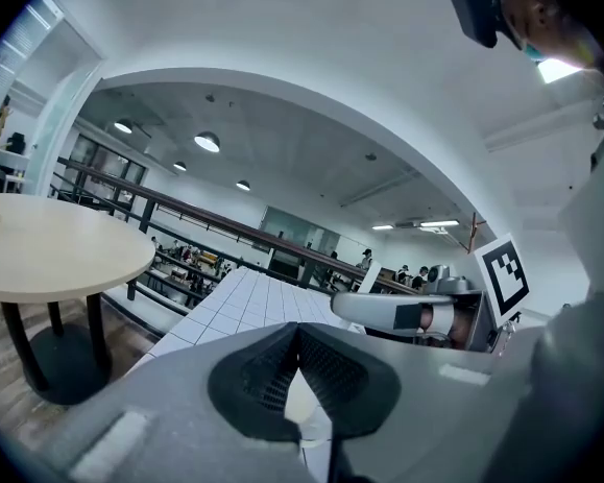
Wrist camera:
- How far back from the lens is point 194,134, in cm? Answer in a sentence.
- Relative to the camera, point 194,134 sits at a depth of 405.5 cm.
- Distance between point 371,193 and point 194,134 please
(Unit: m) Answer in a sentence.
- The straight-line distance between point 371,193 and point 194,134 is 6.101 m.
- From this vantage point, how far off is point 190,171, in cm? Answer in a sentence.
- In this image, the depth of point 190,171 is roughly 494.0 cm.
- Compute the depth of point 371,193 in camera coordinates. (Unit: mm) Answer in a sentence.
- From the viewpoint of this photo, point 371,193 is 4574 mm away.
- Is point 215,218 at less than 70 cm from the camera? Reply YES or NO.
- NO.
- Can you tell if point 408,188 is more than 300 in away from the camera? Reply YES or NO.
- NO.
